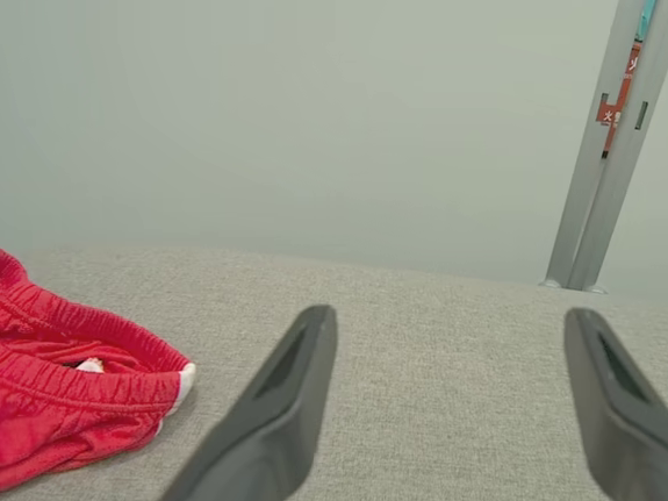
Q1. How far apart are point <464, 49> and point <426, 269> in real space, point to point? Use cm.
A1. ~29.3 cm

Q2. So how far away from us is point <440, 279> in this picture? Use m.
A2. ~0.469 m

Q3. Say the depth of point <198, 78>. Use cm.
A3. ~74.4 cm

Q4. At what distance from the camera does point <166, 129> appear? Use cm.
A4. ~77.7 cm

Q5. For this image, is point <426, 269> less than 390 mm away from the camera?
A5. no

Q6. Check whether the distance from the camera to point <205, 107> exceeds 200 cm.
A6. no

